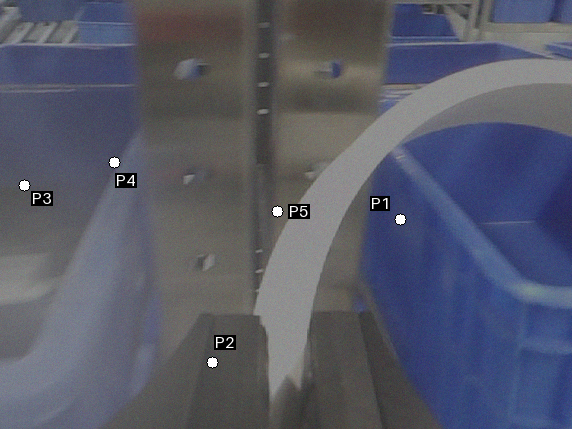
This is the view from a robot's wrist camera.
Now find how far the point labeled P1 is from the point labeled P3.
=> 44.0 centimeters
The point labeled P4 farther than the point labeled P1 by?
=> 20.0 centimeters
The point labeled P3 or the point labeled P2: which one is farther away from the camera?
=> the point labeled P3
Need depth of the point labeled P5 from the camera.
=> 28.8 centimeters
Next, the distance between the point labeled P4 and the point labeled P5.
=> 43.4 centimeters
